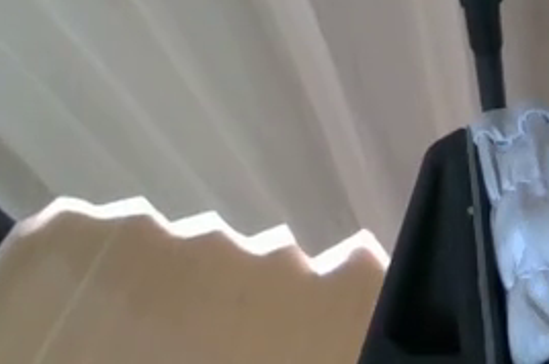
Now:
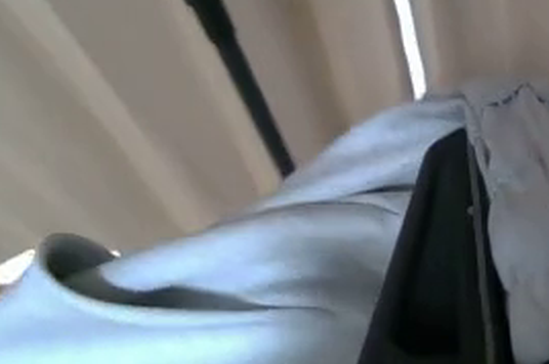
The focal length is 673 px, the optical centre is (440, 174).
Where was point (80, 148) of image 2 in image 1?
[285, 121]
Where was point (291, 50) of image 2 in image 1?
[524, 63]
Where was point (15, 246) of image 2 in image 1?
[194, 204]
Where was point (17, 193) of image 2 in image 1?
[217, 151]
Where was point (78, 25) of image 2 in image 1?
[320, 4]
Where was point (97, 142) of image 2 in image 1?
[301, 118]
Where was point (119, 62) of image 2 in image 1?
[349, 47]
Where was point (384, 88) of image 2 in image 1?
out of view
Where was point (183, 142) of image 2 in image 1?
[386, 135]
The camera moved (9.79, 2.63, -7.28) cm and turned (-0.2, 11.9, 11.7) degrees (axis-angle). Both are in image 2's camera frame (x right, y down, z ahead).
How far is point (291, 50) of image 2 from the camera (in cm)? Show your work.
In image 1: (524, 63)
Lens distortion: small
Corrected for the turn = (524, 63) rotated by (0.2, -11.9, -11.7) degrees = (360, 60)
Shift in x = 360 - 291 = 69 px
Pixels from centre = 360 - 440 = -80 px
Depth = (focal length * move right - pixels from centre * move ahead) / shift = (673 * 9.79 - (-80) * (-7.28)) / 69 = (6588.67 - 582.4) / 69 = 6006.27 / 69 = 87.0 cm
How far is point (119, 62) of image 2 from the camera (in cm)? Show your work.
In image 1: (349, 47)
Lens distortion: small
Corrected for the turn = (349, 47) rotated by (0.2, -11.9, -11.7) degrees = (175, 74)
Shift in x = 175 - 119 = 56 px
Pixels from centre = 175 - 440 = -265 px
Depth = (focal length * move right - pixels from centre * move ahead) / shift = (673 * 9.79 - (-265) * (-7.28)) / 56 = (6588.67 - 1929.2) / 56 = 4659.47 / 56 = 83.2 cm
